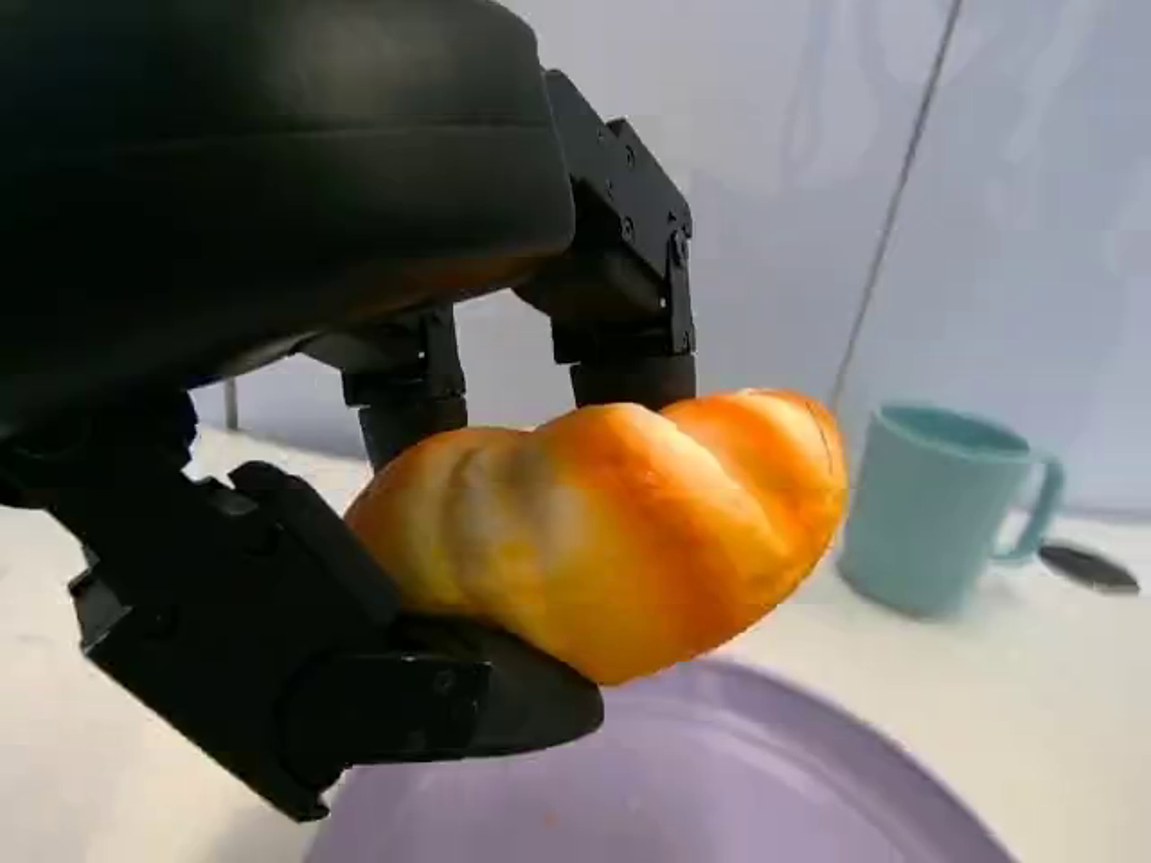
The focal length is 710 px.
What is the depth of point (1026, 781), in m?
0.254
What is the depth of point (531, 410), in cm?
44.7
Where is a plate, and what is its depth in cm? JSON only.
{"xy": [713, 763], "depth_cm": 23.8}
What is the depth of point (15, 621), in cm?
27.5
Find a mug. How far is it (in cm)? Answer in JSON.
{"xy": [941, 471], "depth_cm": 31.1}
